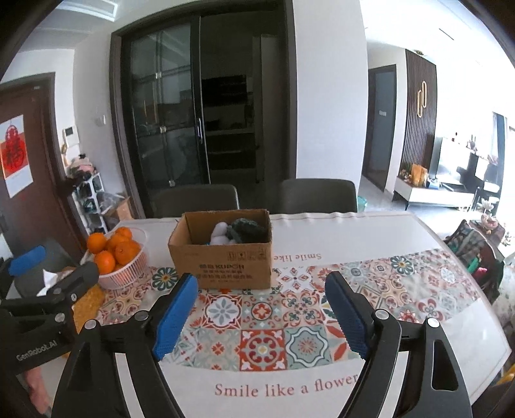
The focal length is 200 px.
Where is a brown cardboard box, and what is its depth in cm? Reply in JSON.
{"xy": [238, 266], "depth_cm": 43.3}
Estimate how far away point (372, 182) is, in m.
3.146
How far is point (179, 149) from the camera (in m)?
1.528
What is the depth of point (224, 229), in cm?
52.2
